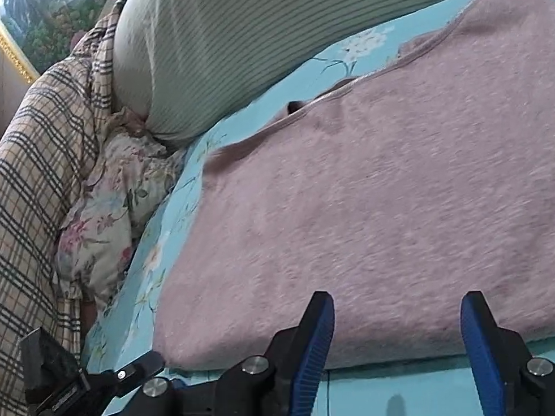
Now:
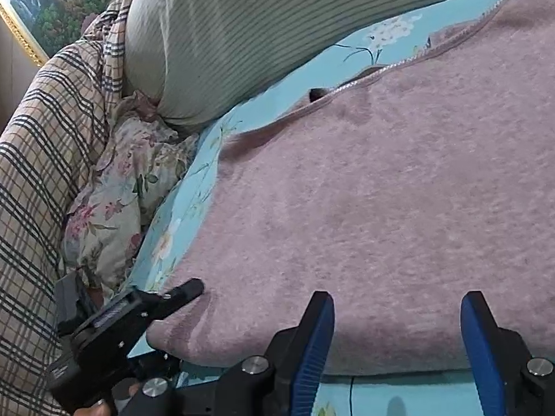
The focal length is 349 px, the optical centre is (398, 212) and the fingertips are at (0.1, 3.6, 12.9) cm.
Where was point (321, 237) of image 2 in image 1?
[293, 240]
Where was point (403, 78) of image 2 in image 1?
[372, 88]
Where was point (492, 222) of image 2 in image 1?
[445, 219]
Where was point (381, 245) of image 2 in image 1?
[345, 245]
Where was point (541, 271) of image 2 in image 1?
[487, 262]
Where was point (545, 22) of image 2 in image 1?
[506, 27]
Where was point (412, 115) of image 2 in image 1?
[380, 123]
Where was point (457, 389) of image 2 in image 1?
[418, 378]
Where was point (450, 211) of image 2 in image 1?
[408, 211]
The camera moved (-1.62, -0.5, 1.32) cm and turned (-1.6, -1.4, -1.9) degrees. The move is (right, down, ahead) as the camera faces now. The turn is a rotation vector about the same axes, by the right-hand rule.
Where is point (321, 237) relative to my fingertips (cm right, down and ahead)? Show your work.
Same point in image 1: (293, 240)
Lens distortion: too large to triangulate
Estimated depth ≈ 22.3 cm
Right of the camera = (x - centre x) · depth / focal length = (321 - 398) · 22.3 / 349 = -4.9 cm
Down from the camera = (y - centre y) · depth / focal length = (237 - 212) · 22.3 / 349 = 1.6 cm
Offset = (right, down, depth) - fingertips = (-4.9, 1.6, 22.3) - (0.1, 3.6, 12.9) = (-5.0, -2.0, 9.4) cm
Would closing now pinch that exact spot? no
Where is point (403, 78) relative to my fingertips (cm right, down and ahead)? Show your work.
Same point in image 1: (372, 88)
Lens distortion: too large to triangulate
Estimated depth ≈ 29.2 cm
Right of the camera ≈ 0.4 cm
Down from the camera ≈ -11.8 cm
Offset = (right, down, depth) - fingertips = (0.4, -11.8, 29.2) - (0.1, 3.6, 12.9) = (0.3, -15.4, 16.3) cm
Would closing now pinch that exact spot? no
